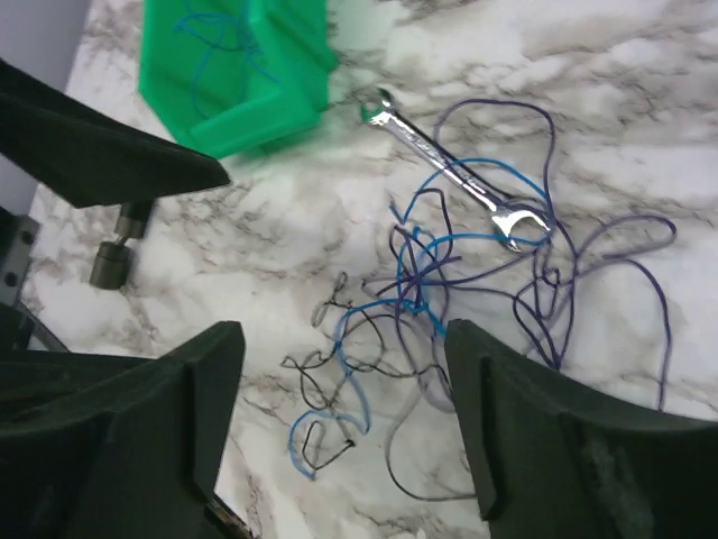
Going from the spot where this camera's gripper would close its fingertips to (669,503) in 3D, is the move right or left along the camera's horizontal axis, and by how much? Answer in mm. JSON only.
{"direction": "right", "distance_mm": 40}

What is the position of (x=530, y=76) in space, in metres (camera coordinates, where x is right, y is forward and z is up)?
(0.092, 0.238, 0.106)

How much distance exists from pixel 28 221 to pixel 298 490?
217 millimetres

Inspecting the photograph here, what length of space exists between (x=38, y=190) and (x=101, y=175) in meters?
0.51

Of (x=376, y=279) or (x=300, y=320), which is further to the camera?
(x=300, y=320)

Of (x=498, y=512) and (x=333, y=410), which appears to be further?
(x=333, y=410)

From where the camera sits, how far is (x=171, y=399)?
95 mm

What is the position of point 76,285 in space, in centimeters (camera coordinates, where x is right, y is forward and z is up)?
(-31.4, 48.0, -1.5)

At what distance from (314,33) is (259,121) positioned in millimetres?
69

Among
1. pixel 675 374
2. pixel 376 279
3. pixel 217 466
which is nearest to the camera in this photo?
pixel 217 466

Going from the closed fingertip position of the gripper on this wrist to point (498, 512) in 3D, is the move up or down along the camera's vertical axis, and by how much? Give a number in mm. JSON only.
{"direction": "down", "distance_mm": 36}

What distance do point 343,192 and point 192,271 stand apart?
162mm

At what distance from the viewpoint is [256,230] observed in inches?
13.28

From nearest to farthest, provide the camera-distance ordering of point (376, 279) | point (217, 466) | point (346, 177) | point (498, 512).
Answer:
point (498, 512) < point (217, 466) < point (376, 279) < point (346, 177)

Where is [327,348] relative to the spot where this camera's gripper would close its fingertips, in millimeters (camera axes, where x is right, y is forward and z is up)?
(-17, 139, -30)

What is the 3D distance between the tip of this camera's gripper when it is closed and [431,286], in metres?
0.12

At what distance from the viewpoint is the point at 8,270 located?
17.4 cm

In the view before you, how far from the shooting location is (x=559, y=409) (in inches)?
2.86

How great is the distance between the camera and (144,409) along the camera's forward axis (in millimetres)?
83

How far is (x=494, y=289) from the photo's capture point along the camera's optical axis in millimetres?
234

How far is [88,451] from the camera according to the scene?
0.220 ft

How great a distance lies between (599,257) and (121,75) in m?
0.52

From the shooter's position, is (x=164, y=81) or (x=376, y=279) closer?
(x=376, y=279)

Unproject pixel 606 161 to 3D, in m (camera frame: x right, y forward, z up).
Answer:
(0.119, 0.213, 0.054)

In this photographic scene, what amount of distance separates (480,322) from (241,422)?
19.2cm

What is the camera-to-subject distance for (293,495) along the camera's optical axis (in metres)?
0.29

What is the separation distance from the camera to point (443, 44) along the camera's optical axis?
0.887 ft
